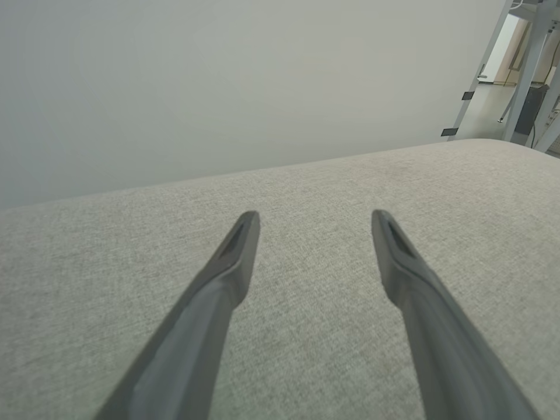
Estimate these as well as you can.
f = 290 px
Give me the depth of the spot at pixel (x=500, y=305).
approx. 13.6 centimeters
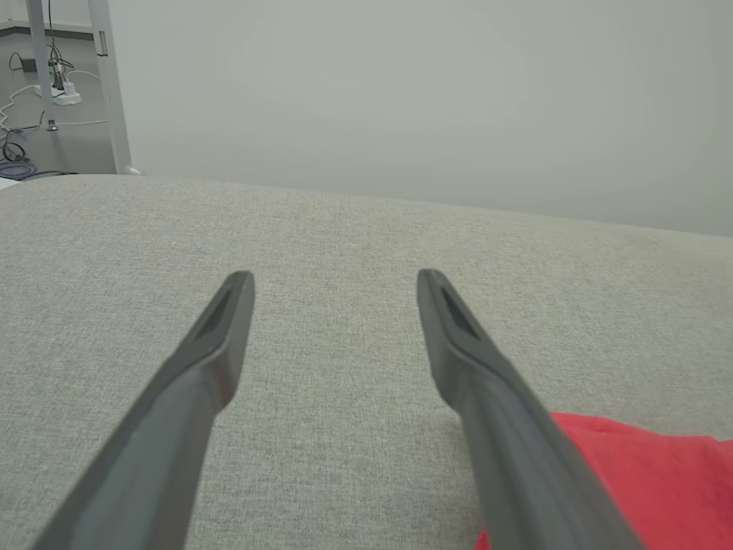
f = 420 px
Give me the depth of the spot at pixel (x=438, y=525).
approx. 19.9 centimeters
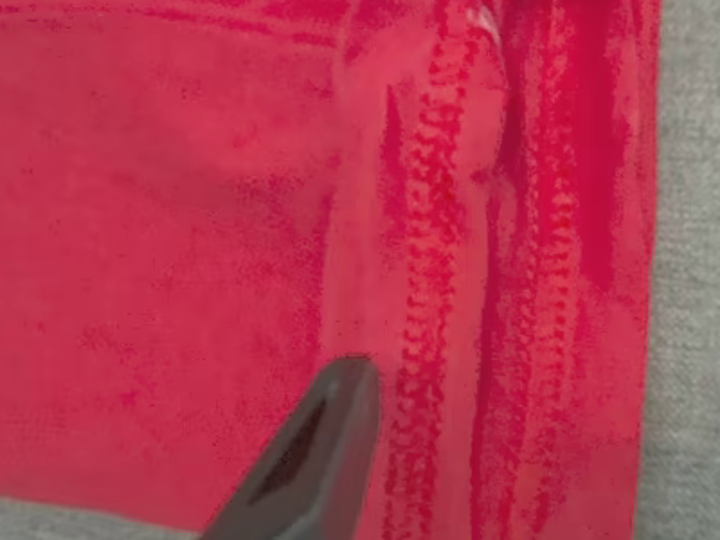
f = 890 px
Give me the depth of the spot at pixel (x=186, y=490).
approx. 14.3 centimeters
